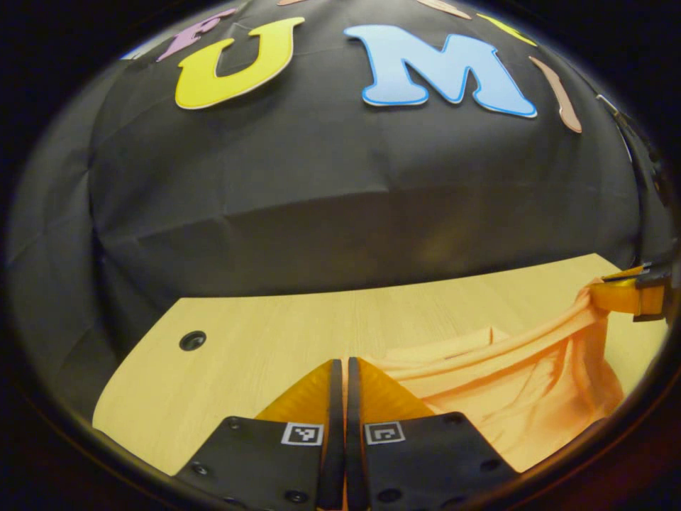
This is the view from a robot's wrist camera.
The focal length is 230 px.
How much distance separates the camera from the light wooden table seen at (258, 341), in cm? 28.5 cm.
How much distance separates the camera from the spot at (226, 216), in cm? 37.9 cm.
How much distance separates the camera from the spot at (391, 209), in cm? 34.7 cm.
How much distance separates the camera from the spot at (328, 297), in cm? 37.0 cm.
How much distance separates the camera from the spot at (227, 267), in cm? 42.5 cm.
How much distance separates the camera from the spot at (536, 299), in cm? 26.3 cm.
